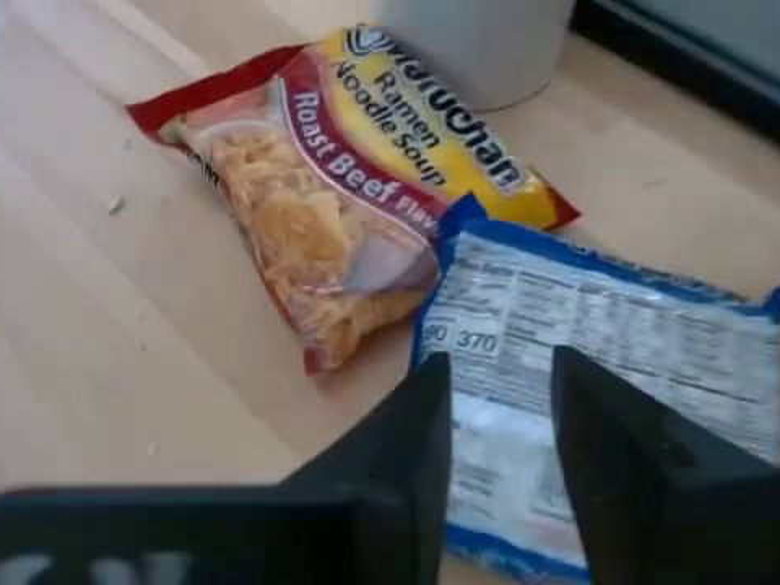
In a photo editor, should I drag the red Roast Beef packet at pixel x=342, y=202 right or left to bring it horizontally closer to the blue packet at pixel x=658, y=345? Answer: right
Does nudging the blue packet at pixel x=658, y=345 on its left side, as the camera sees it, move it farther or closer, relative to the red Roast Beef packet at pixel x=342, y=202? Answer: farther
